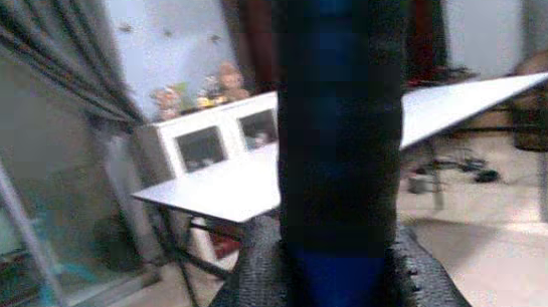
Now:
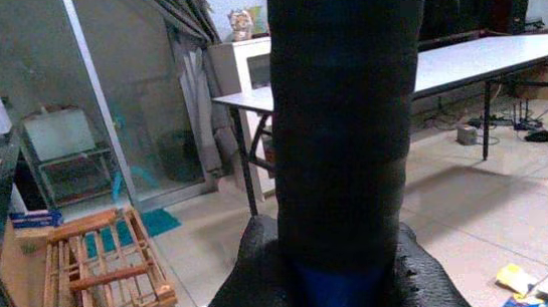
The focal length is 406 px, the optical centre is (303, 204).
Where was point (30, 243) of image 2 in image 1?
out of view
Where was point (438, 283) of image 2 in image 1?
on the gripper
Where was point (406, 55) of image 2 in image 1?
on the gripper
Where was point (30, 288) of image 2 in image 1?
out of view
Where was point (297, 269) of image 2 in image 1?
on the gripper
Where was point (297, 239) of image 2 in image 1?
on the gripper
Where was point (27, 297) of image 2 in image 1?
out of view
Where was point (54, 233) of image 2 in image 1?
out of view
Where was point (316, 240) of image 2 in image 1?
on the gripper
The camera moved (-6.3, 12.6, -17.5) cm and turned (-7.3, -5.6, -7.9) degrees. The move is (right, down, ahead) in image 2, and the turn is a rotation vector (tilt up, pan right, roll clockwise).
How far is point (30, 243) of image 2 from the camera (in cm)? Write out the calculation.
Same point in image 1: out of view, so can't triangulate
Estimated depth ≈ 118.0 cm
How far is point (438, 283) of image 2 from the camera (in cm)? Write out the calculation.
Same point in image 1: it moves with the camera, so can't triangulate
Estimated depth ≈ 7.2 cm
